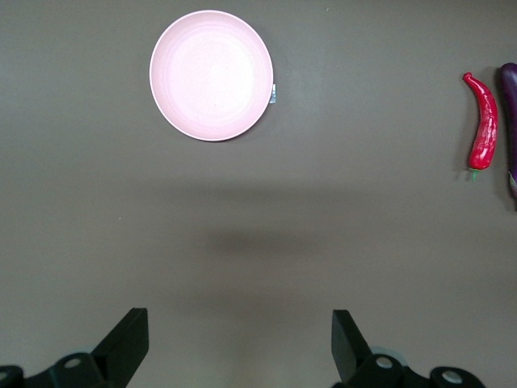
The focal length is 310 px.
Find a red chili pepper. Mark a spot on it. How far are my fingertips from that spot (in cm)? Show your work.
Where the fingertips would meet: pixel (241, 315), depth: about 16.4 cm
Red chili pepper: pixel (483, 149), depth: about 51.2 cm
Ahead = object depth - fingertip depth = 51.2 - 16.4 = 34.8 cm
Right of the fingertips: about 37.7 cm
Down from the fingertips: about -14.2 cm
Straight-line distance = sqrt(ahead^2 + right^2 + down^2) = sqrt(34.8^2 + 37.7^2 + (-14.2)^2) = 53.2 cm
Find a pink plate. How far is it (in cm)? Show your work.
Pixel: (211, 72)
Opposite edges: (149, 75), (272, 75)
Apparent span = 272 - 149 = 123 px
Actual span: about 19.9 cm
Depth = focal length * actual span / apparent span = 310 * 19.9 / 123 = 50.2 cm
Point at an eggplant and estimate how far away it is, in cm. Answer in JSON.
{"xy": [505, 72], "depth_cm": 48.7}
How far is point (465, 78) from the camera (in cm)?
50.8
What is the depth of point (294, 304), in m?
0.60
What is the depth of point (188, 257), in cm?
59.1
